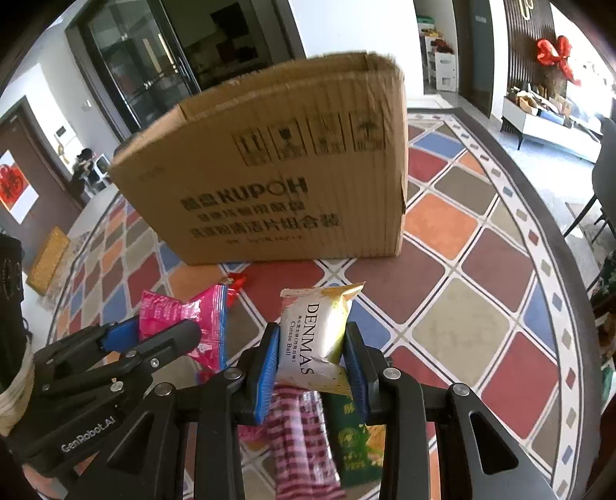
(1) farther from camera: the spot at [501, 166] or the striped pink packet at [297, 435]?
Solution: the spot at [501, 166]
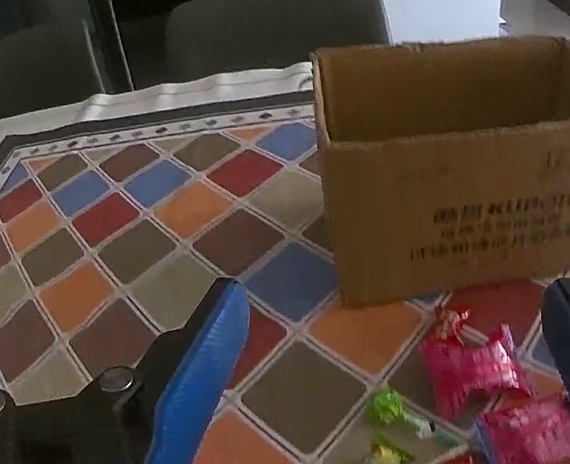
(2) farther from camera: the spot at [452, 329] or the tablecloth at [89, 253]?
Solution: the tablecloth at [89, 253]
